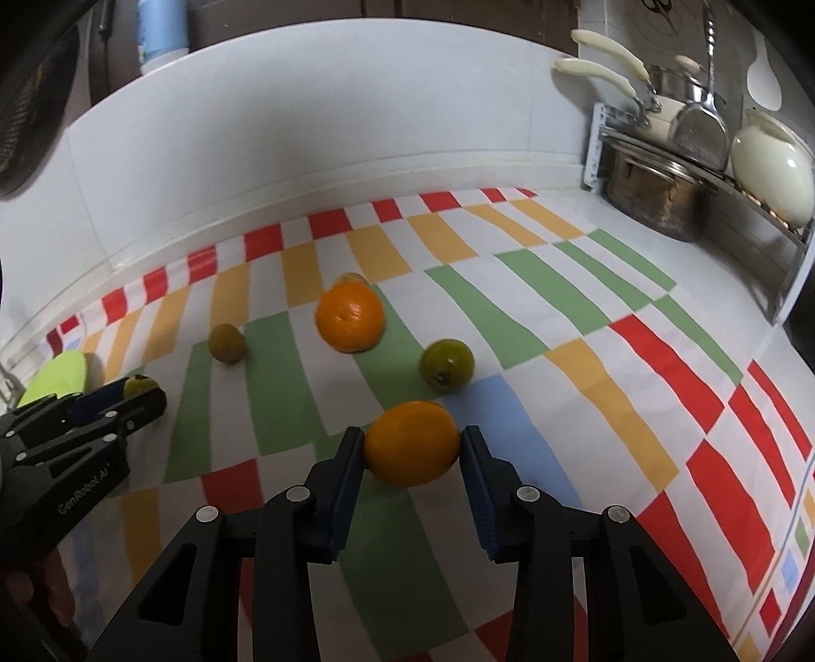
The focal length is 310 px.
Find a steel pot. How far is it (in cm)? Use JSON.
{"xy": [657, 194], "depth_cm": 30.3}
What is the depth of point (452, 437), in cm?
11.0
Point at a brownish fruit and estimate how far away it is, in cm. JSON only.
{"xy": [227, 344], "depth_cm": 17.3}
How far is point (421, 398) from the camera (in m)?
0.164
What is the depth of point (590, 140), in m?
0.396
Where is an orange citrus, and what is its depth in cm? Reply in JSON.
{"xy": [411, 446], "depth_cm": 10.5}
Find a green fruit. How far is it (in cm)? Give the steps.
Pixel: (447, 364)
Opposite edges: (422, 378), (472, 352)
Apparent size = sqrt((472 - 422)^2 + (378 - 352)^2) = 56 px
Real size: about 2.9 cm
Distance = focal length * real size / apparent size = 310 * 2.9 / 56 = 16.1 cm
